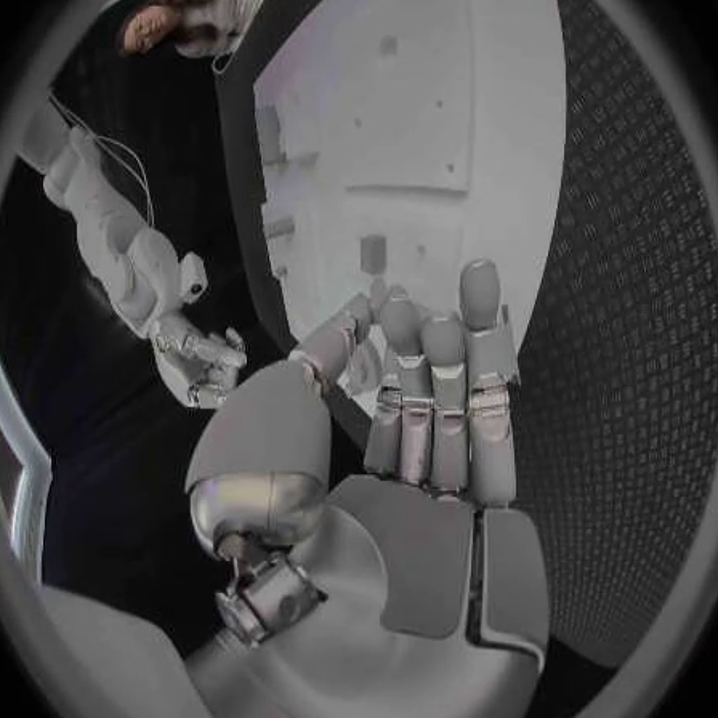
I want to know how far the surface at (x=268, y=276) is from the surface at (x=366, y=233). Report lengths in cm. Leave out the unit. 37.4
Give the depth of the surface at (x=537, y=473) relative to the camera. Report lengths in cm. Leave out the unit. 13.5
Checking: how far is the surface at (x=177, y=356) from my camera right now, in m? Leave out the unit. 0.237
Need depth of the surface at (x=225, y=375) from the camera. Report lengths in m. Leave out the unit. 0.274
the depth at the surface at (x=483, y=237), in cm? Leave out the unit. 11.1
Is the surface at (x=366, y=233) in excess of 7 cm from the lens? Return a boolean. true
